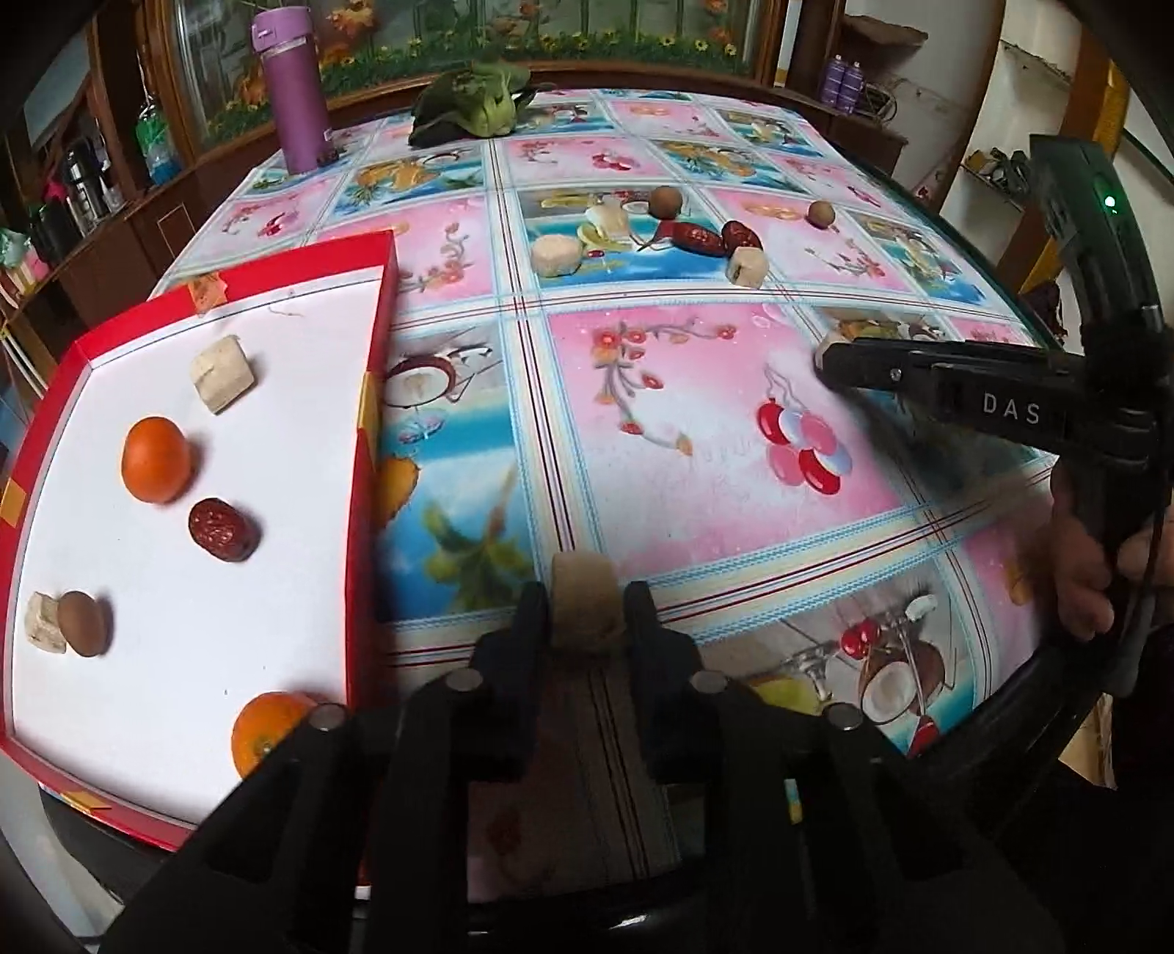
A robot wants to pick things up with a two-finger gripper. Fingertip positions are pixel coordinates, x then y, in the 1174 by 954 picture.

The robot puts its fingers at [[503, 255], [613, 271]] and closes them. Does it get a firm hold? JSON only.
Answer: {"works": true}

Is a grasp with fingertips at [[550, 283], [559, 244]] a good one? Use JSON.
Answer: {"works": true}

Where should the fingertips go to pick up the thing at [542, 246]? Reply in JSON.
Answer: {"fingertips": [[511, 263], [602, 262]]}

